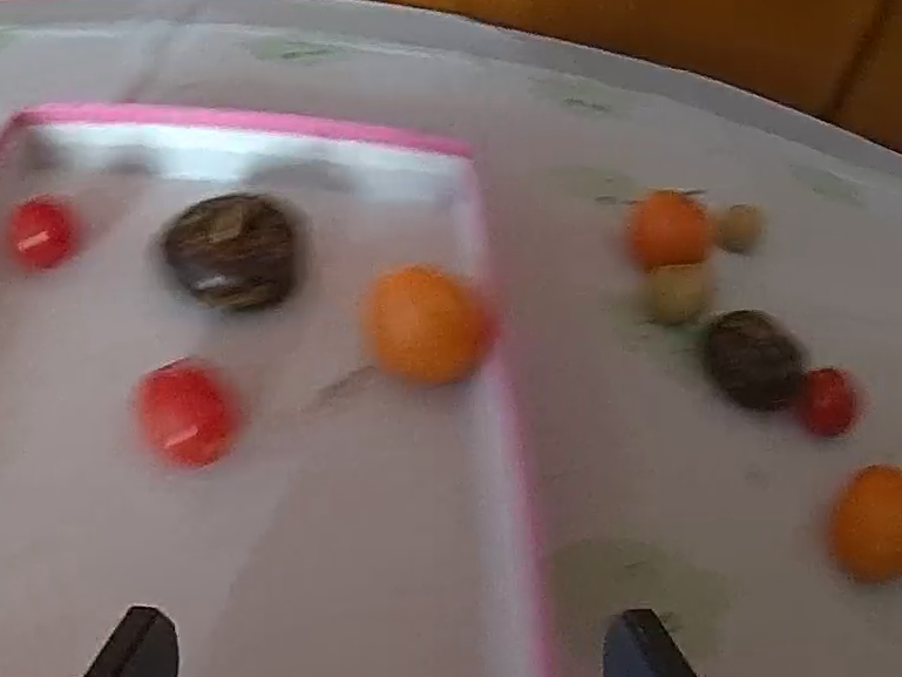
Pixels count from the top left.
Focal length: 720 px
Q1. Splitting the image down the middle, would the left piece hold more or less of the small red fruit located at (x=184, y=406) than the right piece?
A1. more

Q2. If the arm slides the small red fruit located at (x=184, y=406) to the right in the image, does that move it toward or away from the dark oval fruit located at (x=751, y=359)?
A2. toward

Q3. Suppose the left side of the image were blacked out. Would the dark oval fruit located at (x=751, y=359) be hidden?
A3. no

Q4. If this photo were turned upside down, which would then appear lower in it: the small tan round fruit located at (x=673, y=290) or the small red fruit located at (x=184, y=406)?
A4. the small tan round fruit

